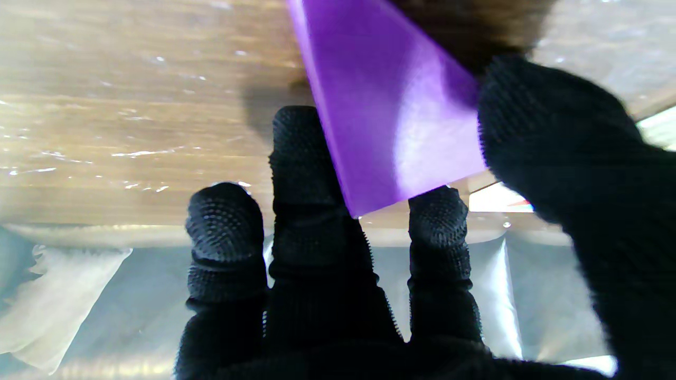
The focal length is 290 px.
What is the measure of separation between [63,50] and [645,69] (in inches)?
5.30

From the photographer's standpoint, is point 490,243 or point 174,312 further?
point 490,243

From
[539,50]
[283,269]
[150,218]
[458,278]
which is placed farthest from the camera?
[150,218]

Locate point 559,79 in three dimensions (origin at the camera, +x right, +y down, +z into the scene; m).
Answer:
(0.041, -0.021, 0.054)

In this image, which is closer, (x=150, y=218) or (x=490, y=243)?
(x=150, y=218)

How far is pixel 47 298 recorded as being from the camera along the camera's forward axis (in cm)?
42.0

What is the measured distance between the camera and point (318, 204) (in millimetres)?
87

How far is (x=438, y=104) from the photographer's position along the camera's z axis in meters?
0.08

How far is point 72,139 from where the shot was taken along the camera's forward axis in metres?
0.11

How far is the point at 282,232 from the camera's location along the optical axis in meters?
0.09

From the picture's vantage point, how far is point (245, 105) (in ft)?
0.28

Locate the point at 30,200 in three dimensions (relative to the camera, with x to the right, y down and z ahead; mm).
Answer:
(-250, 10, 226)

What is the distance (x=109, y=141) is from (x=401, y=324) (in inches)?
17.66

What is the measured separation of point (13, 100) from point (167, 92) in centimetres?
4.7

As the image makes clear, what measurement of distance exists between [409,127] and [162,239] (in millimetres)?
477

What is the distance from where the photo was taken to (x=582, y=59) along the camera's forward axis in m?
0.07

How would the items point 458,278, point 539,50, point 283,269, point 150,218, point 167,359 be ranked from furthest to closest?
1. point 167,359
2. point 150,218
3. point 458,278
4. point 283,269
5. point 539,50

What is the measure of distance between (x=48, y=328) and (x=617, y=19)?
634 mm

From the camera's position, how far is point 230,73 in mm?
70

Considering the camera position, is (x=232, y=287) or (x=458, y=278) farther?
(x=458, y=278)

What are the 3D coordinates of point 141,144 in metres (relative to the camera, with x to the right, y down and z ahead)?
(-0.080, -0.017, 0.113)

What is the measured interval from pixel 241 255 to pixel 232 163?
63 mm

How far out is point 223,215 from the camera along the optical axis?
80 millimetres
